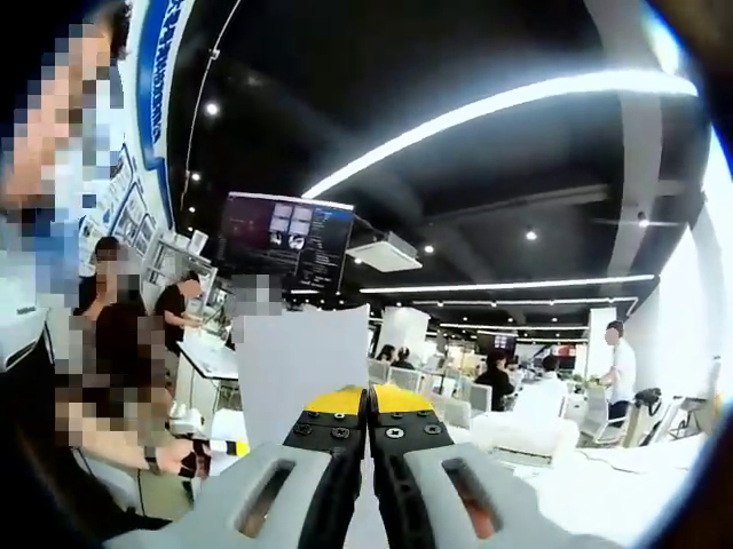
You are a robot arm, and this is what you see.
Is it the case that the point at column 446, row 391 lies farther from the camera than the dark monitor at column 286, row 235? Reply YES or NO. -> YES
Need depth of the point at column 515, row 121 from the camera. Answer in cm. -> 144.4 cm
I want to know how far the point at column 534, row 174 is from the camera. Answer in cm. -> 186.9 cm
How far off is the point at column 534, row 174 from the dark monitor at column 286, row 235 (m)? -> 2.413 m
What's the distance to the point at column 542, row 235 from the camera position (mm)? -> 2554 mm
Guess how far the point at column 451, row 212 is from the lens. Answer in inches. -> 111.3 in
